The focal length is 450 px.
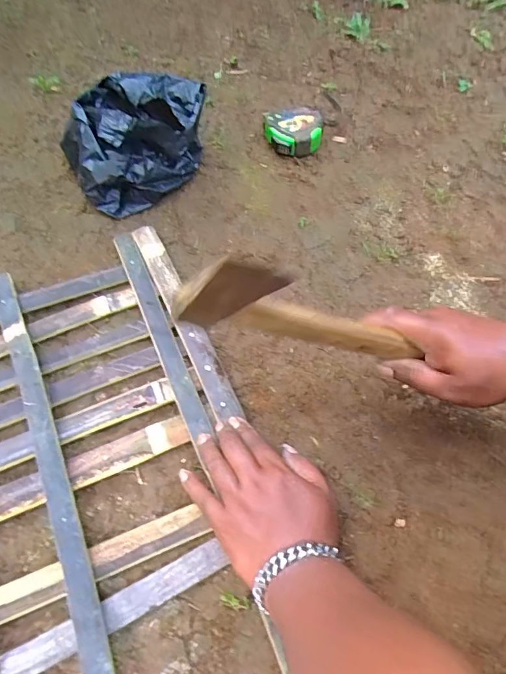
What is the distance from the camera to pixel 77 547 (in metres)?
0.395

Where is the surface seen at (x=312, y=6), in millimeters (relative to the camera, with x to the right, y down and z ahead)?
(116, -646, 872)

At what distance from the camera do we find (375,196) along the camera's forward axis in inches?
24.35

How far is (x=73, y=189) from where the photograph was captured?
63.5 cm

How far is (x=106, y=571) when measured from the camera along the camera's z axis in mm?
406

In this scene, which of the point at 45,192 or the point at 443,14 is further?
the point at 443,14

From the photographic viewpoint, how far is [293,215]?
608mm

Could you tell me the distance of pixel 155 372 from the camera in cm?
51.0

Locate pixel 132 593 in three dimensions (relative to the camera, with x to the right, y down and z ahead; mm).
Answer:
(-106, 227, 395)

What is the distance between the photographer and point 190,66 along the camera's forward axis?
782 mm

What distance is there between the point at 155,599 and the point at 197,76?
0.778m

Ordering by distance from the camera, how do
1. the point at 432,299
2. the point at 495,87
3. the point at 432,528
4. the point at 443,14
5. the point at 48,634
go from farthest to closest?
the point at 443,14, the point at 495,87, the point at 432,299, the point at 432,528, the point at 48,634

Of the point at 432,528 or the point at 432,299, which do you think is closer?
the point at 432,528

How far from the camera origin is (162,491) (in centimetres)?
44.7

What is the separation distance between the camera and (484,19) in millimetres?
794

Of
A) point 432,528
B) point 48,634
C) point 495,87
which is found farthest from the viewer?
point 495,87

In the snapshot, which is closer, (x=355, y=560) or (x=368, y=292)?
(x=355, y=560)

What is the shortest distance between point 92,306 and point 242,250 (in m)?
0.200

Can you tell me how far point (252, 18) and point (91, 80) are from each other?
12.98 inches

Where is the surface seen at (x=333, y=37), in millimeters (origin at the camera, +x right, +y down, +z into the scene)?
(145, -538, 802)

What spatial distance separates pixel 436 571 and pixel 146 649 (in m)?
0.264

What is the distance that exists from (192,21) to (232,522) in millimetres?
891

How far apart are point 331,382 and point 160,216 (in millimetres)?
324
